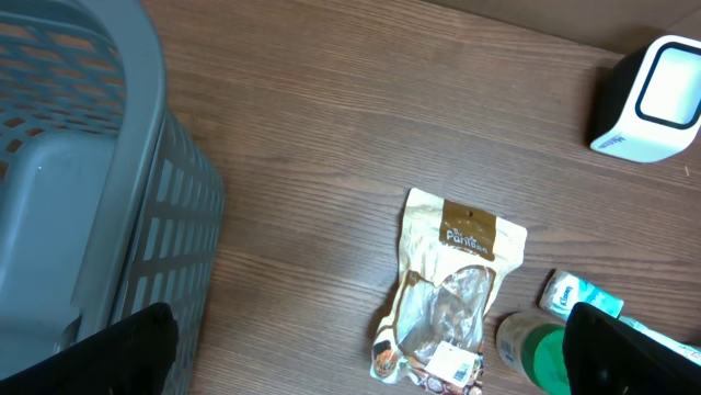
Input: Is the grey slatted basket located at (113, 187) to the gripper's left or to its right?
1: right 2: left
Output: 2
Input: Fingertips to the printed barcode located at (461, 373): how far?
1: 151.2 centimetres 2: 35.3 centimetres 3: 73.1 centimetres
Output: 2
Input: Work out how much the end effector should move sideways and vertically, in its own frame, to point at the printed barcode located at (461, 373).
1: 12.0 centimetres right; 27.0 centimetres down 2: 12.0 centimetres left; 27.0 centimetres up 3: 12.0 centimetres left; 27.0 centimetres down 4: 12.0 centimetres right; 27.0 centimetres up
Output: 1
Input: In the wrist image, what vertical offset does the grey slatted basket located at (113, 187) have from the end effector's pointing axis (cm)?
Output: 0.9 centimetres up
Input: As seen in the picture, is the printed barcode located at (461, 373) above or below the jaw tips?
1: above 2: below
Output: 2
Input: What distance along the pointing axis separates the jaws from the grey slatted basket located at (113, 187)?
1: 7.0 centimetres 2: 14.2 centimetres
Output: 1
